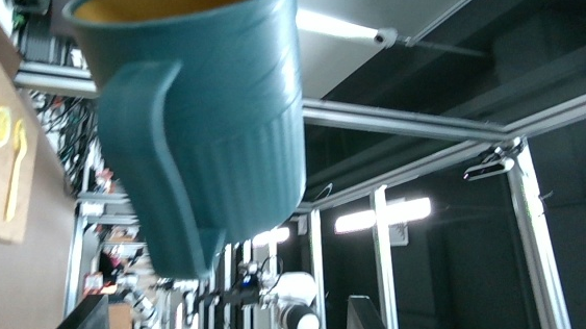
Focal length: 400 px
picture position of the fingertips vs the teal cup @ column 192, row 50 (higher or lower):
lower
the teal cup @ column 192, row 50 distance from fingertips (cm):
10.1
